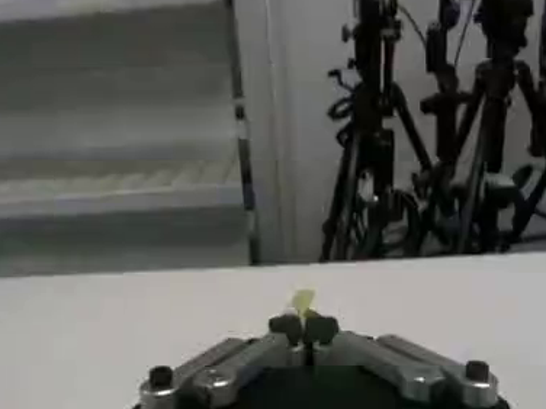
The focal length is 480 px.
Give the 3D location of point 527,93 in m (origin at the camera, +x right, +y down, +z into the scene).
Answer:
(0.543, -0.236, 1.007)

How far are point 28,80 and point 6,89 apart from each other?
2.65 inches

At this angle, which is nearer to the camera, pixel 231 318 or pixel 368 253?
pixel 231 318

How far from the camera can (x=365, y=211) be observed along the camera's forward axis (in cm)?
98.1

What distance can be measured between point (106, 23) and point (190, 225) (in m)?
0.544

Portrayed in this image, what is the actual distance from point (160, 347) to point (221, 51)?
3.185 ft

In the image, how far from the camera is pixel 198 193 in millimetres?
903

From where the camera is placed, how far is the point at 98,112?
4.199ft

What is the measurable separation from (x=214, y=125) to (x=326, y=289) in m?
0.905

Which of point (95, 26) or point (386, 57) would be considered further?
point (95, 26)

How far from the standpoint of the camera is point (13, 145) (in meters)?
1.332

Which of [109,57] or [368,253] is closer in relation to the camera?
[368,253]

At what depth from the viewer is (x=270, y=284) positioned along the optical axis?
1.448 feet

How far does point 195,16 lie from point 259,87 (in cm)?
22.6

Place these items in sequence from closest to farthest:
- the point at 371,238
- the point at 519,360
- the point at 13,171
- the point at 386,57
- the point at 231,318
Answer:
the point at 519,360, the point at 231,318, the point at 386,57, the point at 371,238, the point at 13,171

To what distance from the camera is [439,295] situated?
395 millimetres

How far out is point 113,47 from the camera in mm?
1226

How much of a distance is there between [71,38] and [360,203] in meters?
0.829

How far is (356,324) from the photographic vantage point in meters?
0.368

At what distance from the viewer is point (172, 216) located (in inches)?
51.44

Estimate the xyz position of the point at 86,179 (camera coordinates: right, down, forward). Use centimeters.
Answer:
(-40.2, -5.4, 105.5)

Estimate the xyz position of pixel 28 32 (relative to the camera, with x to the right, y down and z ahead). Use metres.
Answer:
(-0.611, -0.429, 1.237)

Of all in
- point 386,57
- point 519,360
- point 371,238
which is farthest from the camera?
point 371,238
